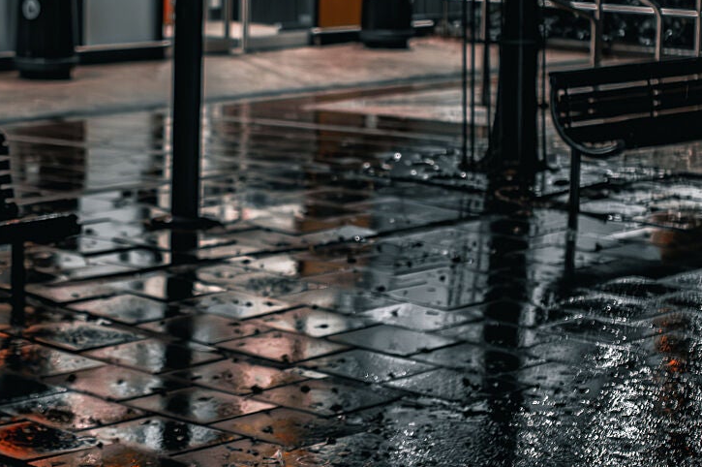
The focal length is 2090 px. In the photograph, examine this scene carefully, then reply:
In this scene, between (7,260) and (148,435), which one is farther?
(7,260)

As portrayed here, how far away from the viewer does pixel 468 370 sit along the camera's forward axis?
823 cm

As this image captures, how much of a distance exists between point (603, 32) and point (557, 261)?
1139 centimetres

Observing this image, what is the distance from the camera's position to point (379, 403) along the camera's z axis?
7.71 meters

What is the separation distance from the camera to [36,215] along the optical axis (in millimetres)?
10192

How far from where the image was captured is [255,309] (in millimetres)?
9196

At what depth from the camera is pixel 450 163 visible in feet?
44.9

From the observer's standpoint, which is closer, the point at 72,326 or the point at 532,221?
the point at 72,326

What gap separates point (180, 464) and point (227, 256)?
3.55 metres

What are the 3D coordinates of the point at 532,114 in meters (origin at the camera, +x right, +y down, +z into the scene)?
(1.11, -0.73, 12.91)

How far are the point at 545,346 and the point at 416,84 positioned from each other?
398 inches

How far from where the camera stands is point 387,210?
11.8 m

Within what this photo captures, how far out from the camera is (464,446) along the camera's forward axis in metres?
7.20

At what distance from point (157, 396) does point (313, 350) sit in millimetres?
963

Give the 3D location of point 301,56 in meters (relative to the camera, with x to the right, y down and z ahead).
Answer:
(-0.49, -1.75, 20.63)

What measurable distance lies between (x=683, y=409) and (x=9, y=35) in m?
12.1

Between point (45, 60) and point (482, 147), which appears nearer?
point (482, 147)

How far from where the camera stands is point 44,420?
739 centimetres

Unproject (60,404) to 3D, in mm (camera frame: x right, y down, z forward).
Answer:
(-1063, 626, 7593)

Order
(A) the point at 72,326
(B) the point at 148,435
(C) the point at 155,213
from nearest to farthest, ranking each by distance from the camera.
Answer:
(B) the point at 148,435, (A) the point at 72,326, (C) the point at 155,213

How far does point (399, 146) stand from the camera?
570 inches

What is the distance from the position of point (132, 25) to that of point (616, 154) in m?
8.78

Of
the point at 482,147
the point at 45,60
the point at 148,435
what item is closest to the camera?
the point at 148,435
